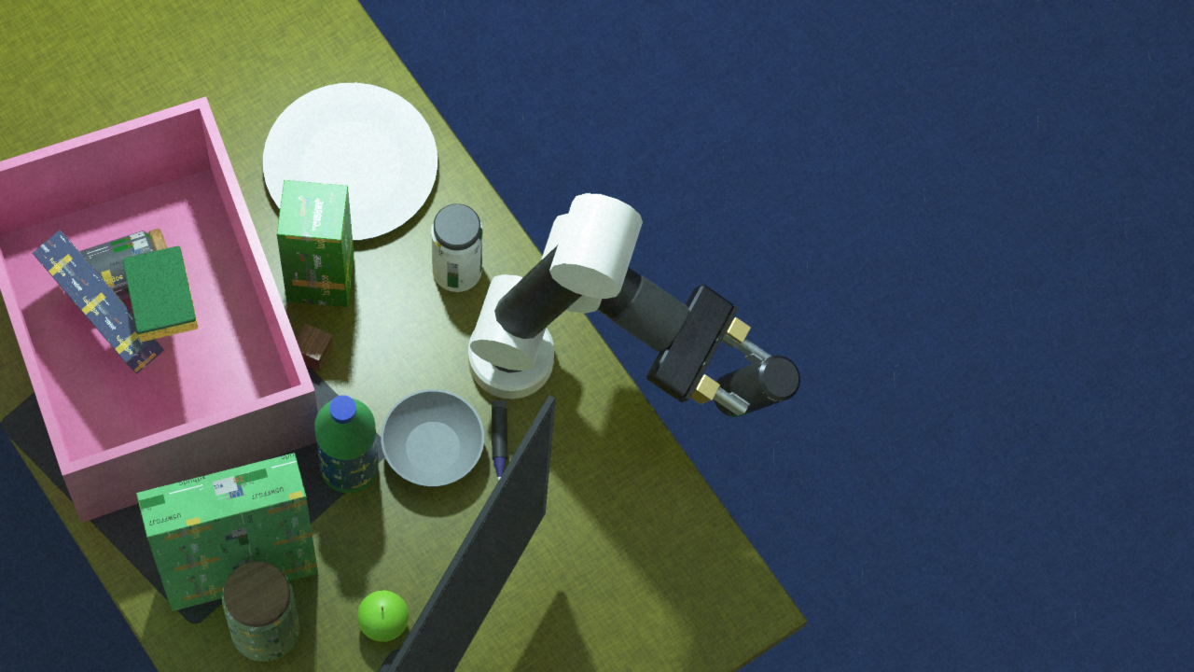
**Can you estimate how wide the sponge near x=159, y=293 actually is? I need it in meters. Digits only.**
0.07

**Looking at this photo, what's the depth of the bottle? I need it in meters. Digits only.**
3.22

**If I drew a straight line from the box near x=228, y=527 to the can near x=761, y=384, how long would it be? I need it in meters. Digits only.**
0.63

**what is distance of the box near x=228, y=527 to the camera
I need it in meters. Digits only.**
3.08

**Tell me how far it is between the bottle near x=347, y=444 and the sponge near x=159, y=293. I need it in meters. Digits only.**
0.29

